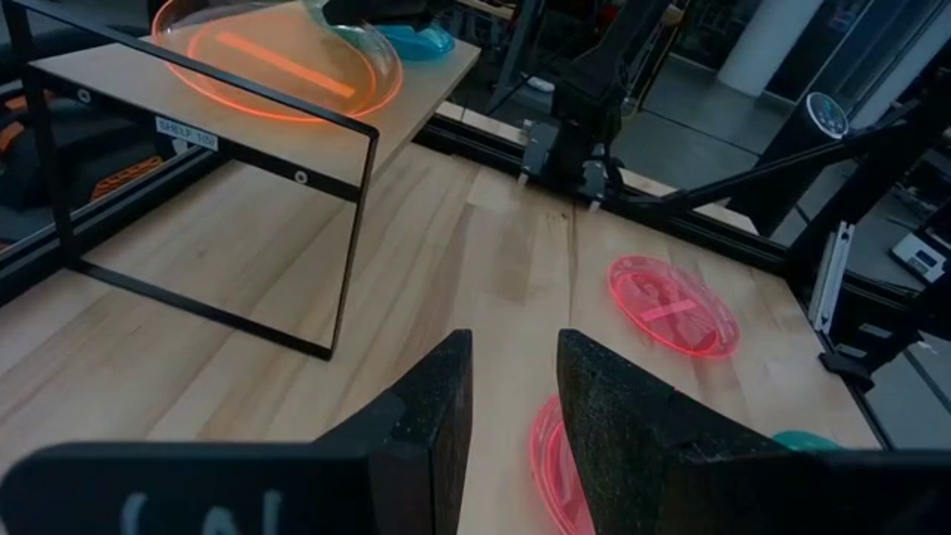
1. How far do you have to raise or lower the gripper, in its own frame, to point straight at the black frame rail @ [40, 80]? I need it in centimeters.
The gripper should go 6.5cm up.
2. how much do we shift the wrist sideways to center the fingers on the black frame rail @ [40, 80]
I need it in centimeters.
Probably 25.5cm to the left.
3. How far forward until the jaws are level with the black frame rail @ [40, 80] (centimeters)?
About 19.0cm along the axis.
